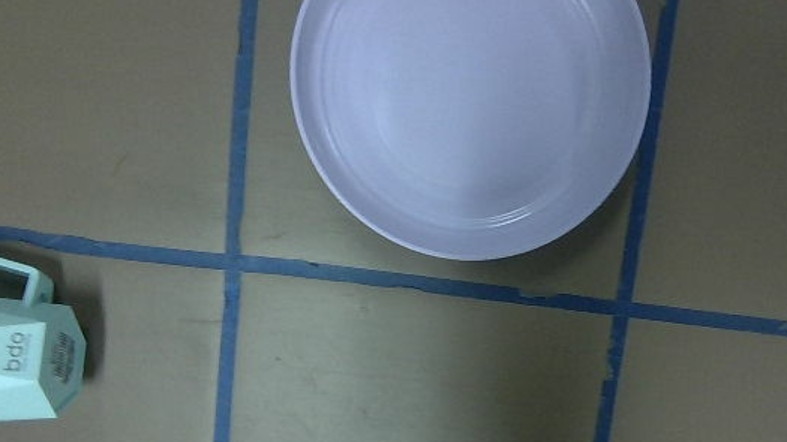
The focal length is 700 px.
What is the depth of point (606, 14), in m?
0.39
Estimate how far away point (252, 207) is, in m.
0.42
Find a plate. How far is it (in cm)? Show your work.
Location: (471, 60)
Endpoints: (291, 92), (648, 92)
Size in pixels = 648 - 291 = 357 px
True size ≈ 20.1 cm
Distance = focal length · true size / size in pixels = 700 · 20.1 / 357 = 39.4 cm
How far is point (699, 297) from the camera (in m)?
0.44
